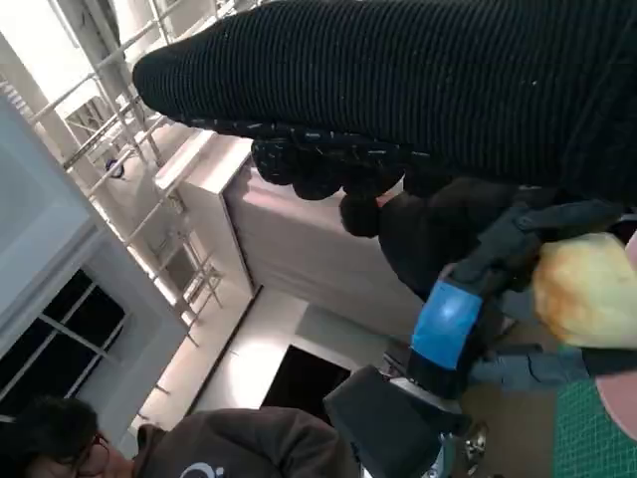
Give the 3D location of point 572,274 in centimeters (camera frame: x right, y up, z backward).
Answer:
(13.1, -1.9, -20.5)

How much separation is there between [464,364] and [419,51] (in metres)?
0.209

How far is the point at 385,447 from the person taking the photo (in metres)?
0.222

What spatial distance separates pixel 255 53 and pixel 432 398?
0.226m

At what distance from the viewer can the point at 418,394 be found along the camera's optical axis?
250mm

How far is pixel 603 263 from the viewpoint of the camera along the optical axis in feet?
0.653

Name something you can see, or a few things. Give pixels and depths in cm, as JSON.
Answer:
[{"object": "glove", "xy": [418, 81], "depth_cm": 9.6}, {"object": "bread", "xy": [587, 289], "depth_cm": 19.9}]

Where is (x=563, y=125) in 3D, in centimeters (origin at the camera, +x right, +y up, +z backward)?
(5.5, 2.5, -8.9)

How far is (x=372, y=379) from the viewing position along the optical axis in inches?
10.00

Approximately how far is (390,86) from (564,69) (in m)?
0.037

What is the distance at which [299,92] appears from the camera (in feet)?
0.332

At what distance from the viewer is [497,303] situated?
0.246 m

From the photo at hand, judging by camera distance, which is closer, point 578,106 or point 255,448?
point 578,106

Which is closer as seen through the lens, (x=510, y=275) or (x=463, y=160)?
(x=463, y=160)

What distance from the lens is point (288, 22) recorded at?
0.338ft

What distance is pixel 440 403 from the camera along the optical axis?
248 millimetres

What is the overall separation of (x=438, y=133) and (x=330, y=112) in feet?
0.089
